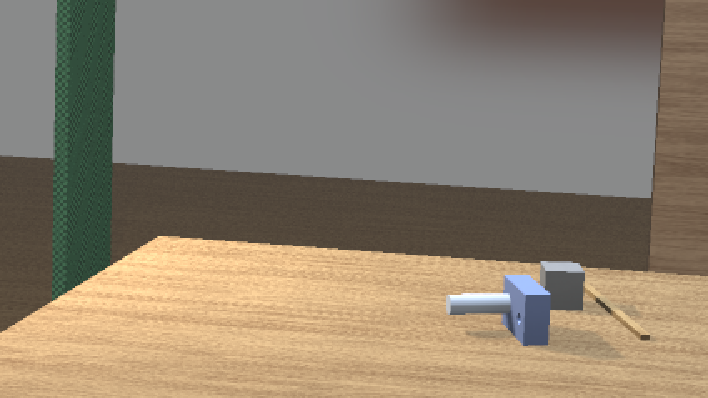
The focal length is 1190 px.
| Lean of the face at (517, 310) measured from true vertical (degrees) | 3 degrees |
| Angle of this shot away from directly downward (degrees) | 79 degrees |
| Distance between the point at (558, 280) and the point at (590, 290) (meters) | 0.069 metres |
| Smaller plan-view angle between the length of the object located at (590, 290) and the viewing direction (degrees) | 8 degrees |
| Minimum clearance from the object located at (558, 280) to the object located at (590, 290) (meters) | 0.017 metres |
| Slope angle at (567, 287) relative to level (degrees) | 90 degrees |
